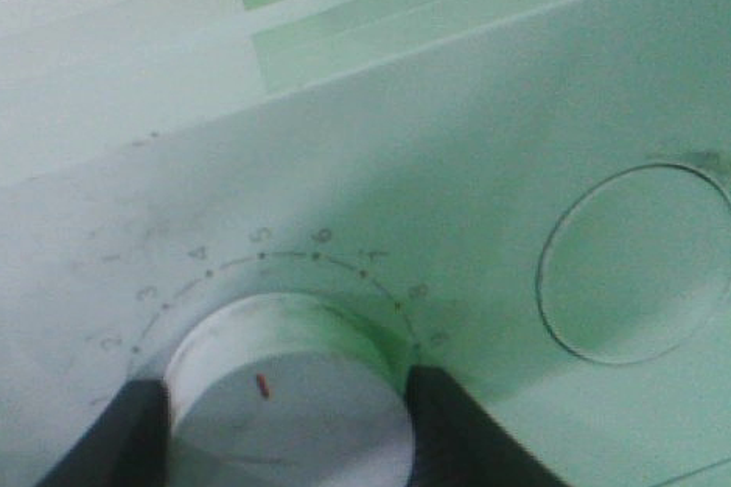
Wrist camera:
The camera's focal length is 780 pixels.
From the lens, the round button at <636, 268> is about 0.126 m away.
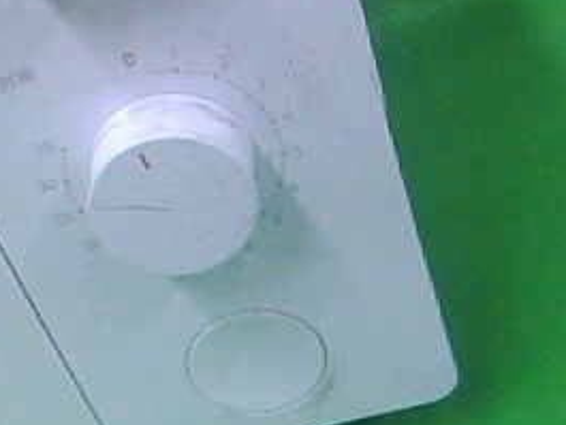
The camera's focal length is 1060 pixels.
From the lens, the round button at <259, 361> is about 0.265 m away.
